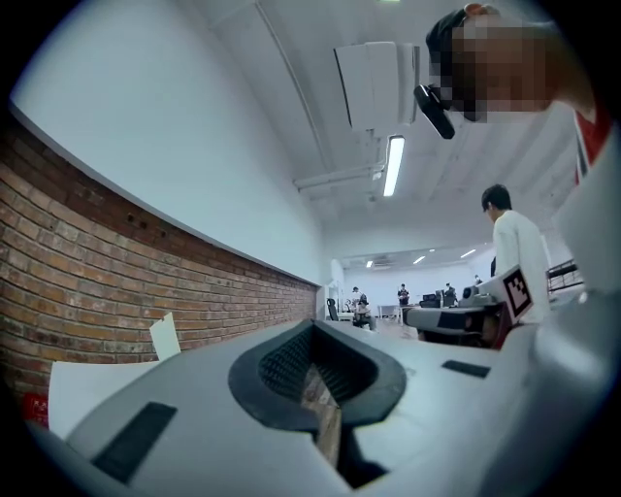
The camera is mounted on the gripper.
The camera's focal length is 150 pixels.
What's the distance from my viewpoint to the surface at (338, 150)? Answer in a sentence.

In this image, the depth of the surface at (338, 150) is roughly 6.9 feet.

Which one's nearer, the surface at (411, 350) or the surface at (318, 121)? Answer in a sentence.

Between the surface at (411, 350) and the surface at (318, 121), the lens is nearest to the surface at (411, 350).

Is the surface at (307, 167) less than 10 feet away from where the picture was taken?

yes

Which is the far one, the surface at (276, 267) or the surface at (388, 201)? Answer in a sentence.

As for the surface at (276, 267) and the surface at (388, 201), the farther away is the surface at (388, 201).

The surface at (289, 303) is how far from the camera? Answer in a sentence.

The surface at (289, 303) lies at roughly 6.5 feet from the camera.

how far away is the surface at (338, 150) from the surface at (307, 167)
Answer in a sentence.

A string stretched from the surface at (307, 167) to the surface at (338, 150) would measure 1.9 feet.

